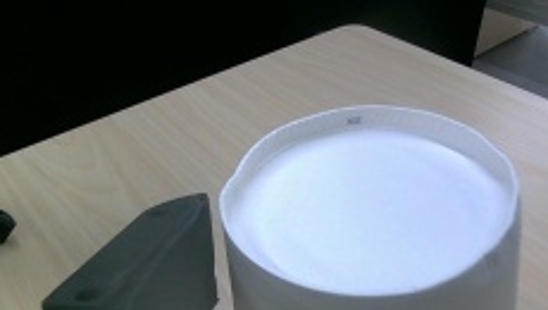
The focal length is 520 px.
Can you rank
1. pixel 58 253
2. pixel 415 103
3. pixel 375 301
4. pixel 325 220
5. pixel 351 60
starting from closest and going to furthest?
pixel 375 301, pixel 325 220, pixel 58 253, pixel 415 103, pixel 351 60

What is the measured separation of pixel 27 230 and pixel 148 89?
20.10 inches

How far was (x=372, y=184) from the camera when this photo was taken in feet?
0.35

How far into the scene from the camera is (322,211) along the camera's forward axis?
4.08 inches

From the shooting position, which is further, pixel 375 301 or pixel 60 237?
pixel 60 237

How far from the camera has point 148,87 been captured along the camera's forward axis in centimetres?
88.6

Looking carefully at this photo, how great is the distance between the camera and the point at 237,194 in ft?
0.31

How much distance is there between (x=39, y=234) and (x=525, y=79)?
2011 millimetres

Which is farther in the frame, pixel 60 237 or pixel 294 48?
pixel 294 48

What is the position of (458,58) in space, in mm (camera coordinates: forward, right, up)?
(1427, 525, 277)

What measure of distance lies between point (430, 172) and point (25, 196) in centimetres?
40.0

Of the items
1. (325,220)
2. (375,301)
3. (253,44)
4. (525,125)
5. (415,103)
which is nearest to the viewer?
(375,301)

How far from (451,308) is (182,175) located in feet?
1.21

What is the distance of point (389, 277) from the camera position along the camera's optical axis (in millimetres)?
86

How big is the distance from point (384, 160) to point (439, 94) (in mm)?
402

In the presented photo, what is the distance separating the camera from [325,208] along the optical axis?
0.10 m

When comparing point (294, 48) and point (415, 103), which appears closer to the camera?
point (415, 103)

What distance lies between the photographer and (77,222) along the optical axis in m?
0.40

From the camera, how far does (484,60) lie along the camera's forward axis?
83.42 inches

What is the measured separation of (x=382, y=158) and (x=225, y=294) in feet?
0.76

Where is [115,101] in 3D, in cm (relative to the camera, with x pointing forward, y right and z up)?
(86.4, -23.9, 8.1)

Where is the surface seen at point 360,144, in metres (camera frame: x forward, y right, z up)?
(0.120, 0.021, 0.003)

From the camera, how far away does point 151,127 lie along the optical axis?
50.1 centimetres
